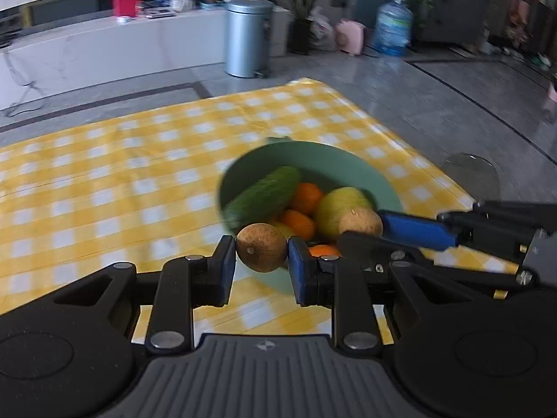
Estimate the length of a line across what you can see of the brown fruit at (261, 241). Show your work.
Real size ≈ 2.4 cm
Opposite edges: (261, 223), (261, 272)
Apparent size = 272 - 223 = 49 px
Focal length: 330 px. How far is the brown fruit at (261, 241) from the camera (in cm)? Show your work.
Depth = focal length × real size / apparent size = 330 × 2.4 / 49 = 16.2 cm
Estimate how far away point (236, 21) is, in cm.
155.0
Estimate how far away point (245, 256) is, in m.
0.15
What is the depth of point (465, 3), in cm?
245.8
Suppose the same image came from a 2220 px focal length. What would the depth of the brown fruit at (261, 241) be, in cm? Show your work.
Depth = focal length × real size / apparent size = 2220 × 2.4 / 49 = 108.7 cm
